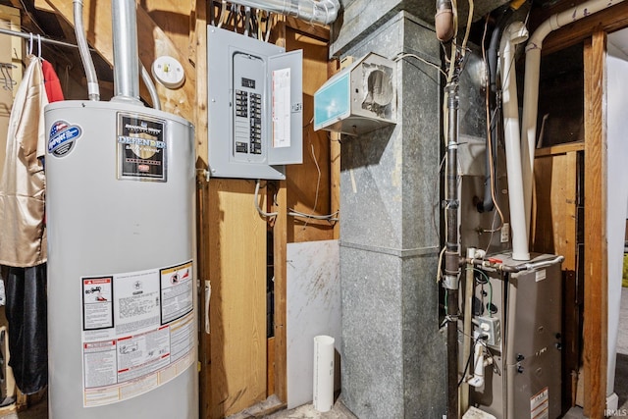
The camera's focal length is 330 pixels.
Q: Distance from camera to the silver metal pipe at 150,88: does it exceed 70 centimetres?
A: Yes.
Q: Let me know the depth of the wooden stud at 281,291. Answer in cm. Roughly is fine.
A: The wooden stud at 281,291 sits about 168 centimetres away.
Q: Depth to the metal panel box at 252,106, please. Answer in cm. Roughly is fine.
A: It's roughly 160 centimetres from the lens.
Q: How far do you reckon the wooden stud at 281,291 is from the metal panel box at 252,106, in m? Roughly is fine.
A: Around 0.92 metres.
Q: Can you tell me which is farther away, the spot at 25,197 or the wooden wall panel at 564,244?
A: The farther one is the wooden wall panel at 564,244.
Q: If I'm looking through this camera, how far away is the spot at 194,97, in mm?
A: Estimated at 1529 millimetres.
